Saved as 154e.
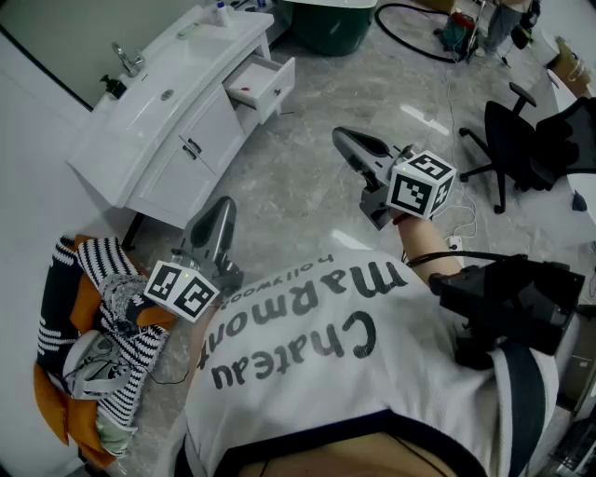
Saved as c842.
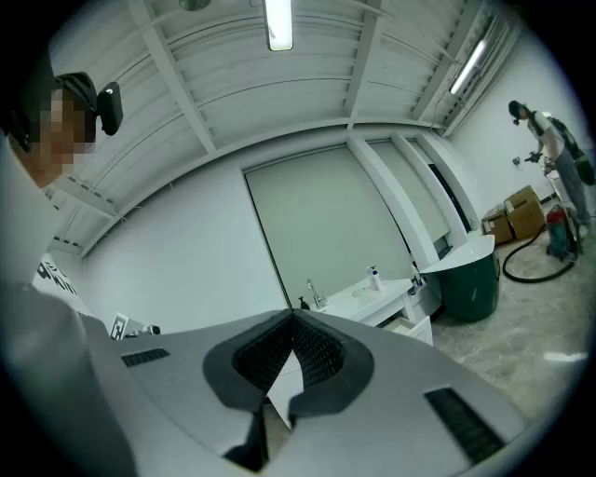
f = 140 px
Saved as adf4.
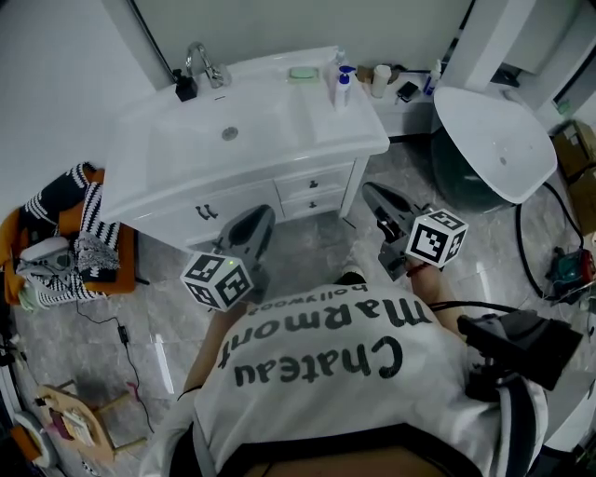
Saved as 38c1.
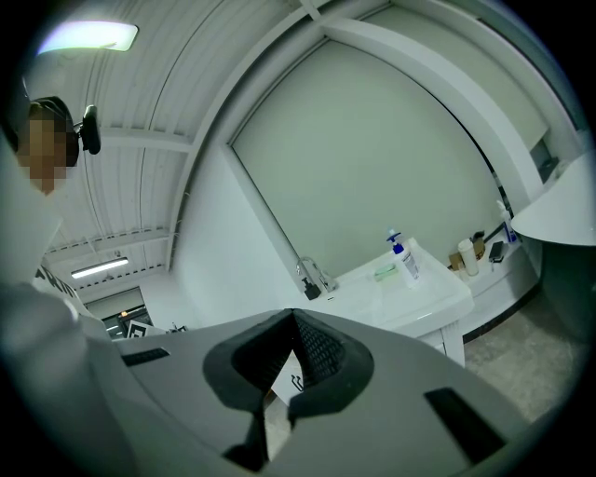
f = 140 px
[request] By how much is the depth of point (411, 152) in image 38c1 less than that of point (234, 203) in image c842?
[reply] 0.71 m
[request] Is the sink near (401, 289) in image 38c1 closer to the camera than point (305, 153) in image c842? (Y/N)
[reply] Y
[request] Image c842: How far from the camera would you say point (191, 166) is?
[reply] 1.30 m
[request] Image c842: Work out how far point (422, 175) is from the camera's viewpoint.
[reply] 1.59 m
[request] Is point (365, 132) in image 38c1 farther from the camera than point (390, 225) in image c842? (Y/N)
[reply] N
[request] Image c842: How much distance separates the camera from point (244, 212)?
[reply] 1.29 m
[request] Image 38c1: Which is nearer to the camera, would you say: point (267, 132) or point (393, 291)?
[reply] point (393, 291)
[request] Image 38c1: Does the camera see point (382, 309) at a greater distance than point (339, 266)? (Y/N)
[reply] N
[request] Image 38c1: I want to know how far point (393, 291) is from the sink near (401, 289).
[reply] 0.03 m
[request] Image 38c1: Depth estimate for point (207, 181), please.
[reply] 1.35 m
